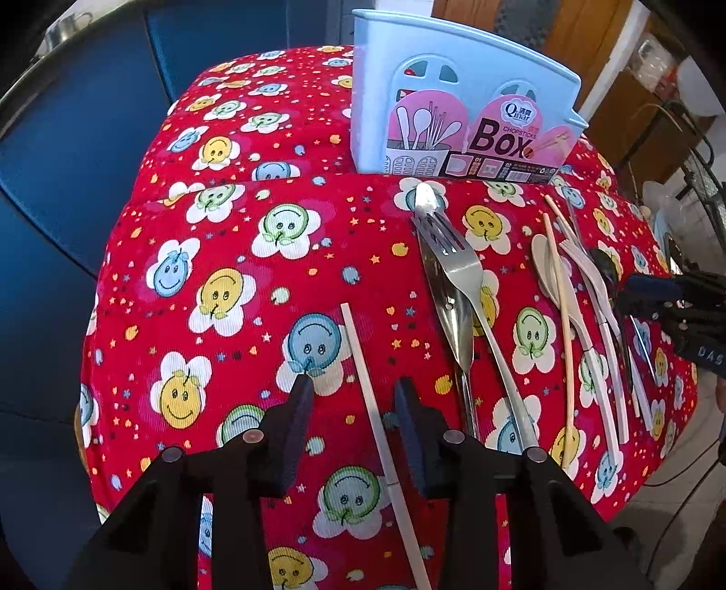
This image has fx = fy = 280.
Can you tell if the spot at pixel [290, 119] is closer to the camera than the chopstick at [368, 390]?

Nope.

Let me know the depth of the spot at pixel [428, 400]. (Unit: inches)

The spot at pixel [428, 400] sits about 5 inches away.

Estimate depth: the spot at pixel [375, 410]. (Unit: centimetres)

About 12 centimetres from the camera.

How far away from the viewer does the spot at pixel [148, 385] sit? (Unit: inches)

I'd say 4 inches.

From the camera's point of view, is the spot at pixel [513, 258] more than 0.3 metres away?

Nope.

